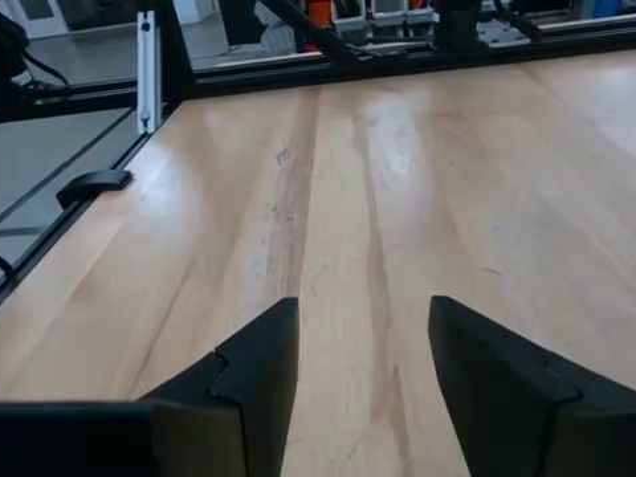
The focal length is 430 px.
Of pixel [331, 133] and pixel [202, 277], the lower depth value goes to pixel [202, 277].
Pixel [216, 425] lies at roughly 4.8 cm from the camera.
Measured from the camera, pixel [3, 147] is 277.8 cm away.
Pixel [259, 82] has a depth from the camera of 54.8 cm.
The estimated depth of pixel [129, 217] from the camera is 32.3 cm.
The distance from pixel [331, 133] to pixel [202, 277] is 21.6 cm.
